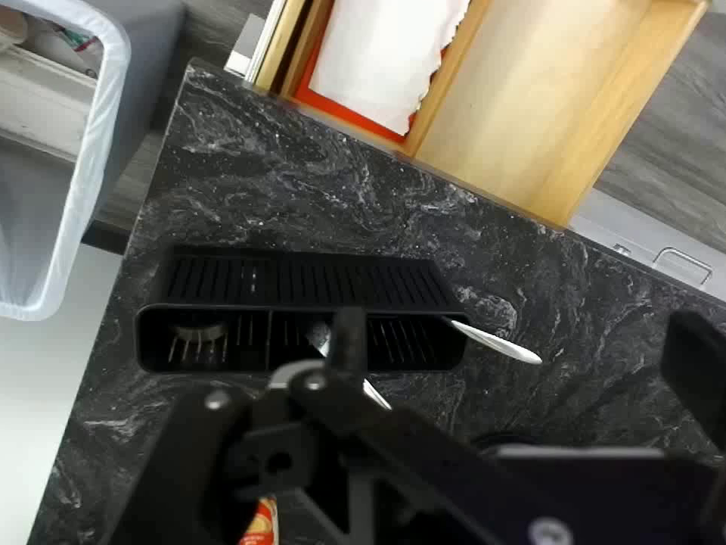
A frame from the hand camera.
Question: Check the photo: how much farther is the point at [45, 166] than the point at [373, 107]? No need to be exact. Tell me briefly.
Answer: Looks like 15 in.

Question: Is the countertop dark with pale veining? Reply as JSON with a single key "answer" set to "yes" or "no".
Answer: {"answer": "yes"}

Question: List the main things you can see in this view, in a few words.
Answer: Marbled countertop, black slotted holder, cutlery, open wooden drawer, lined bin, gripper

Question: Calculate the distance from the point at [613, 107] to the lined waste bin at [86, 174]. No need to be exact. Tell me briefly.
Answer: About 23 in apart.

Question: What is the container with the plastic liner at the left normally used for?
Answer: It is normally used for holding rubbish until it is thrown out.

Question: closer one? the point at [501, 95] / the point at [345, 330]
Tell me briefly.
Answer: Looks like the point at [345, 330].

Question: Tell me which of the lined waste bin at [86, 174] and the point at [67, 328] sits nearer to the lens. Tell me briefly.
Answer: Should be the lined waste bin at [86, 174].

